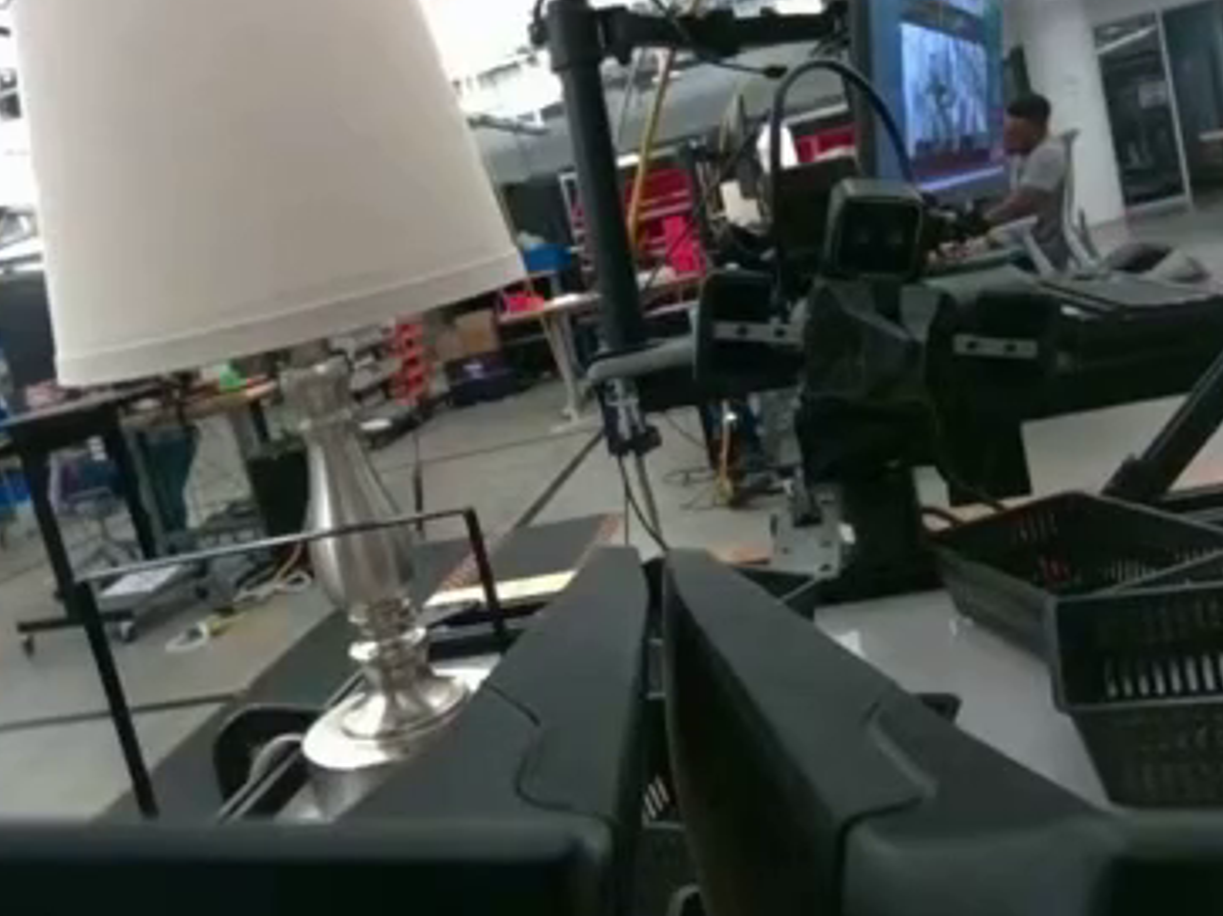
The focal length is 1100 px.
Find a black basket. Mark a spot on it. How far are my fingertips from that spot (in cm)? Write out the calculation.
Where the fingertips would meet: at (654, 593), depth ≈ 11.0 cm
Black basket: at (1065, 545), depth ≈ 53.9 cm
Forward = object depth - fingertip depth = 53.9 - 11.0 = 42.9 cm
Right of the fingertips ≈ 24.3 cm
Down from the fingertips ≈ 5.2 cm
Straight-line distance = √(forward² + right² + down²) = √(42.9² + 24.3² + 5.2²) = 49.6 cm
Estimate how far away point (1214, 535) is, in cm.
49.2
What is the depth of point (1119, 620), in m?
0.44
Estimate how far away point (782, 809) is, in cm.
6.7
